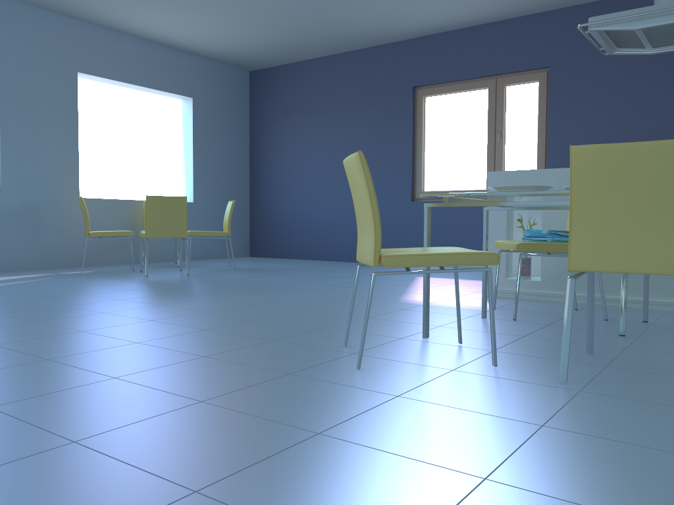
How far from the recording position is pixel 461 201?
241 centimetres

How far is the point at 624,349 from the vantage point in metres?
2.20

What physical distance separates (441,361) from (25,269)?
4864mm

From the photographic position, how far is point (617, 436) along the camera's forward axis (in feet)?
4.25

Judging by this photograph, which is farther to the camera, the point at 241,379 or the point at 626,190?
the point at 241,379

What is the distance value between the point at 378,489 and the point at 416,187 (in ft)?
18.5

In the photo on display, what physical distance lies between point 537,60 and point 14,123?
4968mm

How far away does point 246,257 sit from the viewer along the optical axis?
7.85m

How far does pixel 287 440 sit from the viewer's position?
1.27 meters

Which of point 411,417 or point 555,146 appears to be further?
point 555,146

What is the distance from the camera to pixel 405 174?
6514 millimetres

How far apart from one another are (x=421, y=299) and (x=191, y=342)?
1.72m

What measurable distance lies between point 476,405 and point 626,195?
0.72 m

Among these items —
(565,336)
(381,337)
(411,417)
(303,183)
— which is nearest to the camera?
(411,417)

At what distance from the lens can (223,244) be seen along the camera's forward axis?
7.58 metres

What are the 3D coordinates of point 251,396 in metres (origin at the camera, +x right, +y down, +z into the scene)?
(-0.23, 0.39, 1.58)

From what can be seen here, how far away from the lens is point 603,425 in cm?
137

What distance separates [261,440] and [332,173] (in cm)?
601

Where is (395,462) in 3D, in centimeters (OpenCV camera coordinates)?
(11, 41, 115)

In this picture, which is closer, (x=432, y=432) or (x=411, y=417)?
(x=432, y=432)

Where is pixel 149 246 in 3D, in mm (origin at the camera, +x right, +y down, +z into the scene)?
(-2137, -71, 6661)

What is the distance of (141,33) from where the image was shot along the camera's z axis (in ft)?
20.7

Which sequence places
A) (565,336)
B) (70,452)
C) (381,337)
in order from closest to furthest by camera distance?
(70,452) < (565,336) < (381,337)
